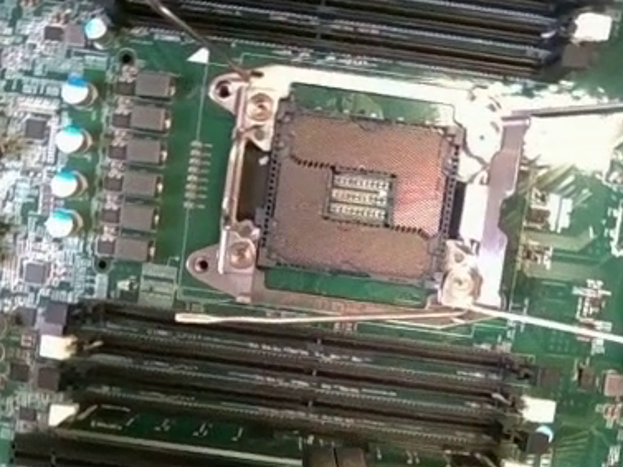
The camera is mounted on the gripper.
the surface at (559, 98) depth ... 212mm.
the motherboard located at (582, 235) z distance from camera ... 213mm.
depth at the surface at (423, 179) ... 210mm.
